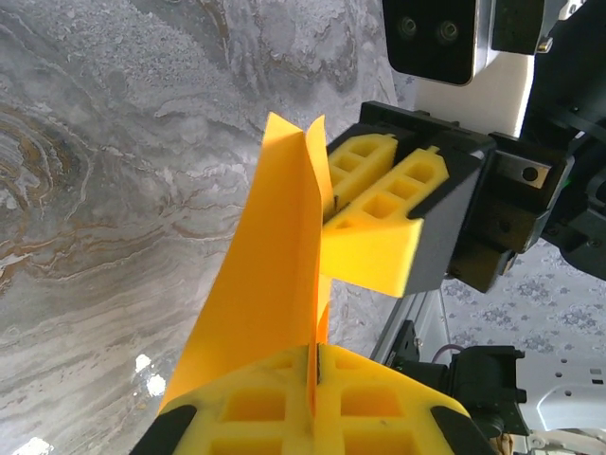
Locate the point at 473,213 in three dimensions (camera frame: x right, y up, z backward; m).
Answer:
(0.075, 0.006, -0.166)

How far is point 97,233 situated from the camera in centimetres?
17.0

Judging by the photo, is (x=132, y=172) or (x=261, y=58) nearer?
(x=132, y=172)

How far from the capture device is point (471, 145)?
0.475ft

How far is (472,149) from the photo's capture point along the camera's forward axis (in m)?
0.143

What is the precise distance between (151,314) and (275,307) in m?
0.104

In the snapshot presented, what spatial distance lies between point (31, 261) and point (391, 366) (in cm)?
41.0

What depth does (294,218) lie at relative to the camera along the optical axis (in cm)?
11.8

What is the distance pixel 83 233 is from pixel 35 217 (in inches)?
0.79

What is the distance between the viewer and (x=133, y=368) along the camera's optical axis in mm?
181

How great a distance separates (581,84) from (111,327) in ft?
0.833

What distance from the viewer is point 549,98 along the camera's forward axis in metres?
0.190

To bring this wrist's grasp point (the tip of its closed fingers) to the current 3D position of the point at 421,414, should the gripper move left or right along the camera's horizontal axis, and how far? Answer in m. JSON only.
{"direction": "right", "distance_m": 0.017}

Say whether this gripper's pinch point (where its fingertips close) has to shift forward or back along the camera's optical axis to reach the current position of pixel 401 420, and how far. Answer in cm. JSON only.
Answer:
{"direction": "back", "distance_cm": 3.5}

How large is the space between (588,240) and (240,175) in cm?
21.8

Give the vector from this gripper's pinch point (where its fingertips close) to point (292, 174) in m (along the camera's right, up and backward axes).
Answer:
(-0.006, 0.052, -0.026)

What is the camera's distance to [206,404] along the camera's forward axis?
0.063 metres

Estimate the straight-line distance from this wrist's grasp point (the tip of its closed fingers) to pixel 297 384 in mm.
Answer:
24

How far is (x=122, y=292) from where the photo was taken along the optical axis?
179mm

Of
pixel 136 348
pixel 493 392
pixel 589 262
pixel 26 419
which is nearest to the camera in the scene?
pixel 26 419

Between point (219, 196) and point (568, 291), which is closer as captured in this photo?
point (219, 196)

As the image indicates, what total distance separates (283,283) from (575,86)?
6.96 inches

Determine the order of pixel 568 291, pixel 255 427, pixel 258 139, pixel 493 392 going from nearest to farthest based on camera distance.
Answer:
pixel 255 427 → pixel 258 139 → pixel 493 392 → pixel 568 291

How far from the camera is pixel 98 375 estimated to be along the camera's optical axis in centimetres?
16.6

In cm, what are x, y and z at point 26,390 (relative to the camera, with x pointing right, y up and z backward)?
(-10.9, -6.3, -14.3)

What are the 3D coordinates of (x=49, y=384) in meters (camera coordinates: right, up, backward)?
(-0.105, -0.063, -0.149)

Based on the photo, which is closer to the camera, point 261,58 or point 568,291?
point 261,58
